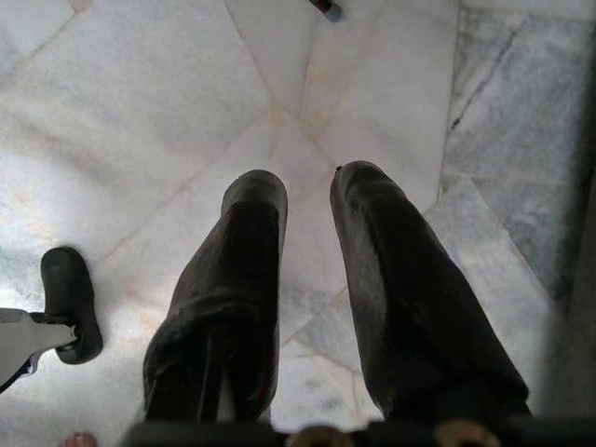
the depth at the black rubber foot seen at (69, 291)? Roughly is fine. 24 inches
